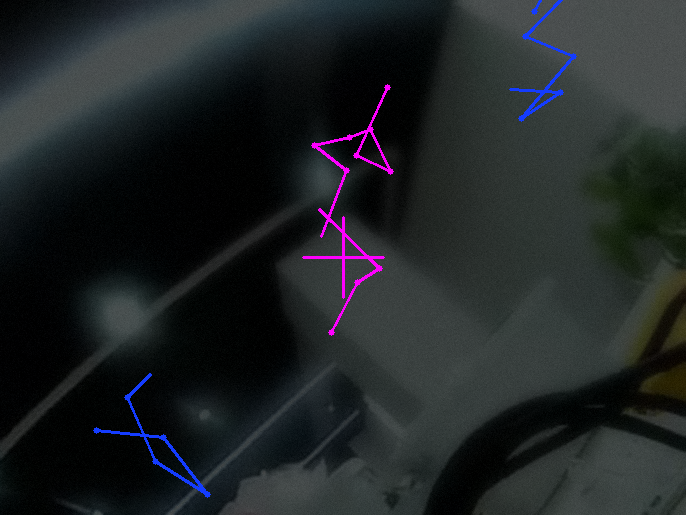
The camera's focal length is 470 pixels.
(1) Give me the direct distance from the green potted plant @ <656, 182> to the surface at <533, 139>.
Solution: The Euclidean distance from the green potted plant @ <656, 182> to the surface at <533, 139> measures 2.33 m.
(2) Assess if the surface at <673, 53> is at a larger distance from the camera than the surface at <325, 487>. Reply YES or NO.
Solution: YES
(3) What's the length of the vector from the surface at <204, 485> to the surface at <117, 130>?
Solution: Measured point to point, the surface at <204, 485> and the surface at <117, 130> are 4.27 m apart.
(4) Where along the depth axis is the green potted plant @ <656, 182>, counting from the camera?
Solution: Measured from the camera, the green potted plant @ <656, 182> is 0.69 m away.
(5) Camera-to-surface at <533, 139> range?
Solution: The surface at <533, 139> appears at a camera distance of 2.82 m.
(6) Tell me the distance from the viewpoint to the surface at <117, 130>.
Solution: The photo places the surface at <117, 130> at a depth of 2.08 m.
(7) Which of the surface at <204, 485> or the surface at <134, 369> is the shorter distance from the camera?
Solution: Of the two, the surface at <204, 485> and the surface at <134, 369>, the one nearest the camera is the surface at <134, 369>.
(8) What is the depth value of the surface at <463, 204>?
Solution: The surface at <463, 204> sits 3.76 m from the camera.
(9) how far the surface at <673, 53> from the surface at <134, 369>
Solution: Measured in 3D, the distance from the surface at <673, 53> to the surface at <134, 369> is 4.04 m.
